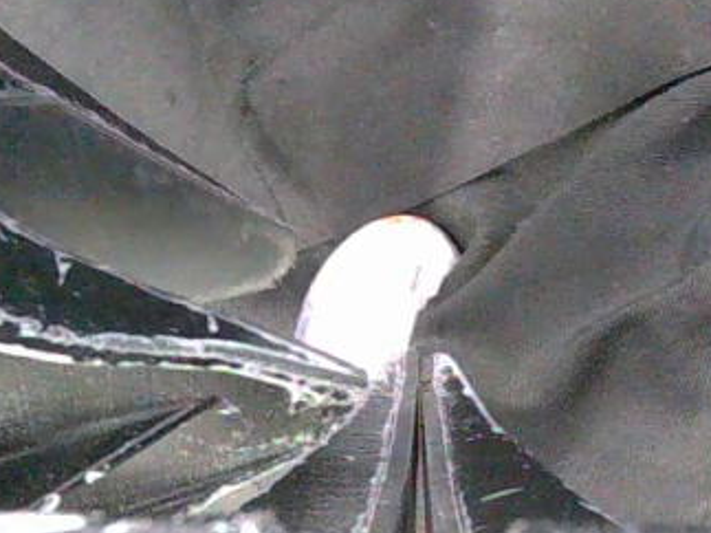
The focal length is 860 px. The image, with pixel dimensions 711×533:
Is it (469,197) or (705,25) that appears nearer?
(705,25)

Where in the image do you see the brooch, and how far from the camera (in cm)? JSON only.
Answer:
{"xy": [375, 294], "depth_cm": 14.2}

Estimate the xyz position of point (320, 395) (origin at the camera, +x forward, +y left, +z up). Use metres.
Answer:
(0.132, 0.005, -0.020)

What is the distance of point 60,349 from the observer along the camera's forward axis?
9.1 centimetres

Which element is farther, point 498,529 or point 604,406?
point 604,406

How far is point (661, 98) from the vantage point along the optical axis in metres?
0.137

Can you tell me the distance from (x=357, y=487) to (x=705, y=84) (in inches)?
3.41

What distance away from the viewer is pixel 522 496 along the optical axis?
0.084 metres

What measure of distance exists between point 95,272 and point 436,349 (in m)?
0.072

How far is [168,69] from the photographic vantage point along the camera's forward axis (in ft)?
0.611

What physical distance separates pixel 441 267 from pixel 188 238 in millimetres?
45

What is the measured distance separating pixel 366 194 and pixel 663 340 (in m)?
0.062

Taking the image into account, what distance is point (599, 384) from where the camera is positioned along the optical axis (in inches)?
6.04

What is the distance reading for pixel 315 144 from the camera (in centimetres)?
17.1

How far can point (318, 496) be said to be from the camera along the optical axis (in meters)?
0.086

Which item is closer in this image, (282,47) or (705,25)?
(705,25)

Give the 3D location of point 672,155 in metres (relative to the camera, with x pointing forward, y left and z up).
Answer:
(0.135, -0.051, 0.018)

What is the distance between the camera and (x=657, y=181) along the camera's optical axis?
0.137 m
